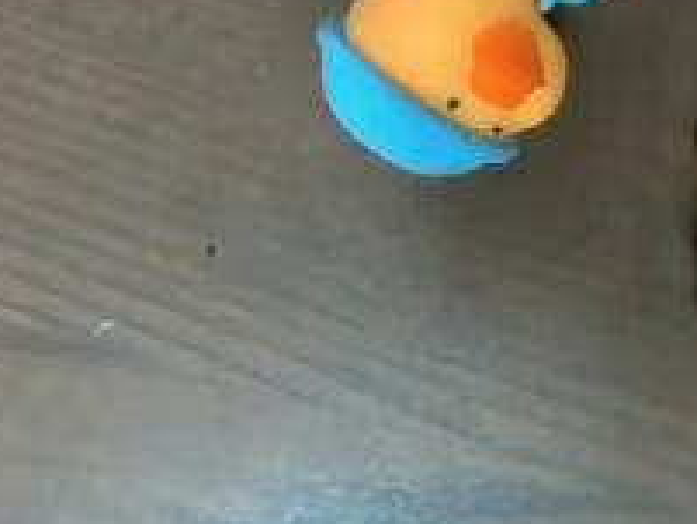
**Give the depth of the surface at <64, 60> relative to the camera. (Unit: inches)**
I'd estimate 12.3 inches.

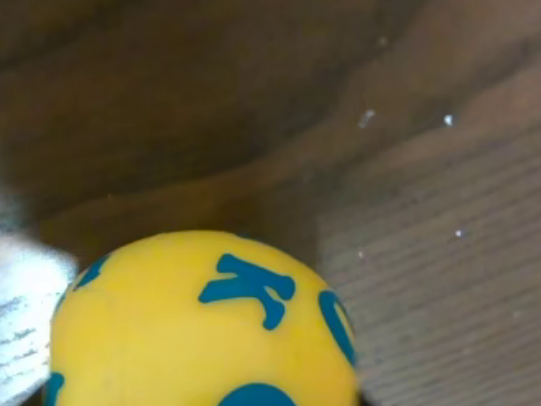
**Give the depth of the surface at <147, 147> relative to the camera. (Unit: inches)**
I'd estimate 4.3 inches.

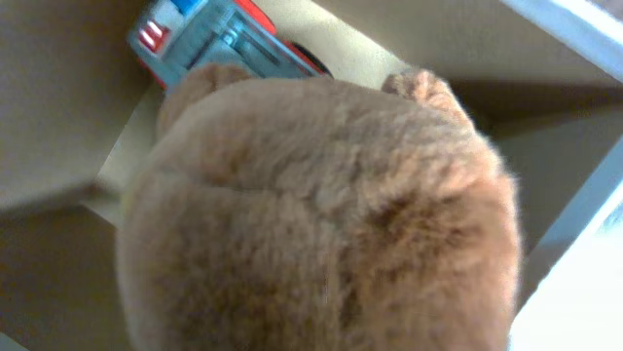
**Give the depth of the surface at <553, 129> relative to the camera. (Unit: inches)**
I'd estimate 5.2 inches.

